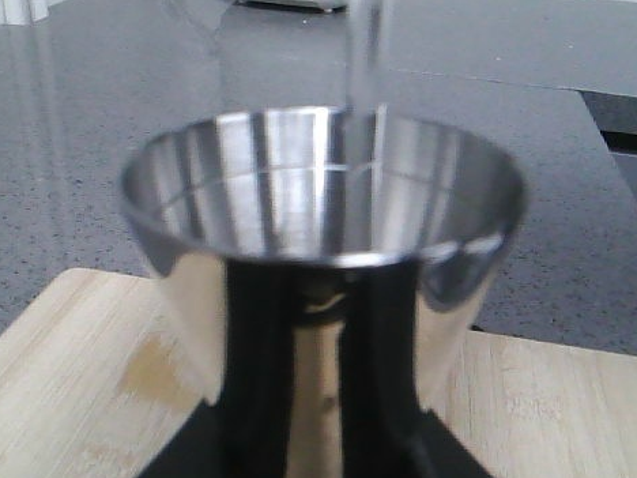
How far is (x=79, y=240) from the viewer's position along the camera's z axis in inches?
14.48

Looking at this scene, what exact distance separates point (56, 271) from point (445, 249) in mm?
310

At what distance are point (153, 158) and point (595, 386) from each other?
227mm

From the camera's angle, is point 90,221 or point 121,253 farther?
point 90,221

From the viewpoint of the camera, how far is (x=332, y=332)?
2.64 inches

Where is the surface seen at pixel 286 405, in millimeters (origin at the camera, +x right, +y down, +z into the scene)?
(-4, 19, 78)

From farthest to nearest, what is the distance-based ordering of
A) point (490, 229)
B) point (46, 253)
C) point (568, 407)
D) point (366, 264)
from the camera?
1. point (46, 253)
2. point (568, 407)
3. point (490, 229)
4. point (366, 264)

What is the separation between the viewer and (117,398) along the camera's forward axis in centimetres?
24.3

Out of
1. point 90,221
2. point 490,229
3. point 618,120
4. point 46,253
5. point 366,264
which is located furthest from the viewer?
point 618,120

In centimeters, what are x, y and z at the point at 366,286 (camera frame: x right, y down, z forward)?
(0.5, 0.4, 6.2)

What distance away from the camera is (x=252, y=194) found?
10.6 centimetres

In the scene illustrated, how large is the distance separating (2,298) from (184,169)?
25.2 centimetres

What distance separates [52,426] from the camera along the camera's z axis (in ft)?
0.753

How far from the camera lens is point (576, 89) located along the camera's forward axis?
703 millimetres

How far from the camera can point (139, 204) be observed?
8.8 cm

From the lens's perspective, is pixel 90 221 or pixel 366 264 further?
pixel 90 221

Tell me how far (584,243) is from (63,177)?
330mm

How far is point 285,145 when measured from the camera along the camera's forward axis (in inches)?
4.02

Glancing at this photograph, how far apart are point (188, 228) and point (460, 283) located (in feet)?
0.148

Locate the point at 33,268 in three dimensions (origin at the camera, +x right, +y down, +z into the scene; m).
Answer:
(-0.144, 0.015, 0.341)

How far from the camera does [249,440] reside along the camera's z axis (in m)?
0.086

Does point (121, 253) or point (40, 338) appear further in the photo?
point (121, 253)

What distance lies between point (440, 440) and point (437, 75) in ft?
2.160
